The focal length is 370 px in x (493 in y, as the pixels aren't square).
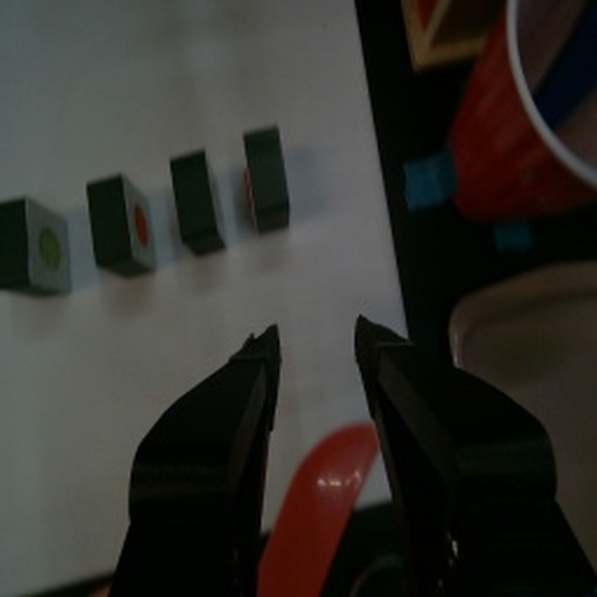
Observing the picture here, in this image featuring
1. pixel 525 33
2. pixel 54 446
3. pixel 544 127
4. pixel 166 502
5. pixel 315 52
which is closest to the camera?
pixel 166 502

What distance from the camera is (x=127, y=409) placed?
22.4 centimetres

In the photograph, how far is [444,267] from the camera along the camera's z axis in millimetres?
238

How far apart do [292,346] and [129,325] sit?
0.339 feet

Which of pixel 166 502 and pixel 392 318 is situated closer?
pixel 166 502

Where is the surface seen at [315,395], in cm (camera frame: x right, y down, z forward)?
(0.9, 4.5, 22.8)

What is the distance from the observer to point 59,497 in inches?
8.62

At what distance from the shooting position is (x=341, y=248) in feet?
0.774

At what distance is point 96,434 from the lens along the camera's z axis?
0.730 ft

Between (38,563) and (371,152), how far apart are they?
0.919 ft

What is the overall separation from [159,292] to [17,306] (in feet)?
0.296

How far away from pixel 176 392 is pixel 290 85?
0.168 m

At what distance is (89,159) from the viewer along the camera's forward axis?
0.779ft

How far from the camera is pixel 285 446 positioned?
225 millimetres

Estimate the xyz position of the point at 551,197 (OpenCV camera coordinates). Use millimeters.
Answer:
(114, -35, 164)

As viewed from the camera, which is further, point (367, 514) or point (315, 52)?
point (315, 52)

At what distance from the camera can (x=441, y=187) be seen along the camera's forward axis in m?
0.241

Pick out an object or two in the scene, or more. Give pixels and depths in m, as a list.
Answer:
- sushi roll (117, 222): 0.198 m
